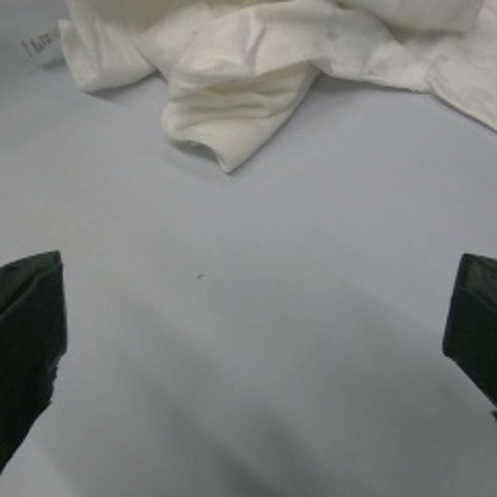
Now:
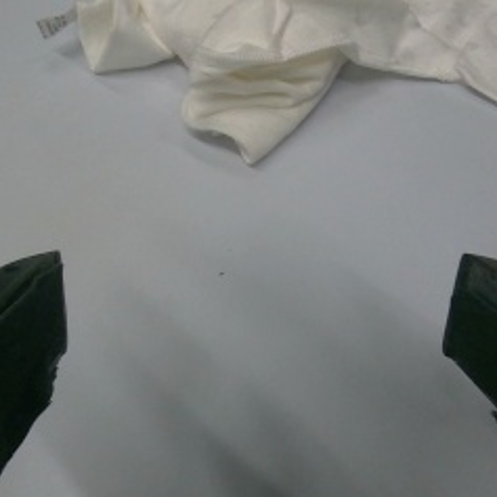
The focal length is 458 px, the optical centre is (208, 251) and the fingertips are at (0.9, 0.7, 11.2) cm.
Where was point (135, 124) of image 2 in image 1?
[118, 137]
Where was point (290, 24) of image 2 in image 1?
[263, 40]
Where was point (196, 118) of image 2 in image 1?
[175, 129]
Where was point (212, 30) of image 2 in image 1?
[189, 47]
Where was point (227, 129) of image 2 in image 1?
[205, 140]
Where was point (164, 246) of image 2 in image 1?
[148, 251]
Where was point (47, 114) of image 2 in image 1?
[33, 128]
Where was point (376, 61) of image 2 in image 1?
[349, 73]
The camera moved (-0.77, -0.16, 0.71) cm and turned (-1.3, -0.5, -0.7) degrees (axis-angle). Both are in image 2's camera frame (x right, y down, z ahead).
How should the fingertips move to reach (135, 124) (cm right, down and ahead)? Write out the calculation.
In image 1: (118, 137)
Lens distortion: small
With the camera's turn undone = (118, 137) rotated by (1.3, 0.5, 0.7) degrees = (123, 125)
Shift in x = 123 − 135 = -12 px
Pixels from centre = 123 − 208 = -85 px
Depth = (focal length × move right − pixels from centre × move ahead) ÷ shift = (458 × (-0.77) − (-85) × 0.71) ÷ (-12) = (-352.66 − (-60.35)) ÷ (-12) = -292.31 ÷ (-12) = 24.4 cm
Right of the camera = (x − centre x) × depth ÷ focal length = (135 − 208) × 24.4 ÷ 458 = -3.9 cm
Down from the camera = (y − centre y) × depth ÷ focal length = (124 − 251) × 24.4 ÷ 458 = -6.8 cm
Offset = (right, down, depth) − fingertips = (-3.9, -6.8, 24.4) − (0.9, 0.7, 11.2) = (-4.8, -7.5, 13.2) cm
Between the fingers? no
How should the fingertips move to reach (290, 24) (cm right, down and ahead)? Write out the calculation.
In image 1: (263, 40)
Lens distortion: small
With the camera's turn undone = (263, 40) rotated by (1.3, 0.5, 0.7) degrees = (270, 28)
Shift in x = 270 − 290 = -20 px
Pixels from centre = 270 − 208 = 62 px
Depth = (focal length × move right − pixels from centre × move ahead) ÷ shift = (458 × (-0.77) − 62 × 0.71) ÷ (-20) = (-352.66 − 44.02) ÷ (-20) = -396.68 ÷ (-20) = 19.8 cm
Right of the camera = (x − centre x) × depth ÷ focal length = (290 − 208) × 19.8 ÷ 458 = 3.5 cm
Down from the camera = (y − centre y) × depth ÷ focal length = (24 − 251) × 19.8 ÷ 458 = -9.8 cm
Offset = (right, down, depth) − fingertips = (3.5, -9.8, 19.8) − (0.9, 0.7, 11.2) = (2.6, -10.5, 8.6) cm
Between the fingers? no
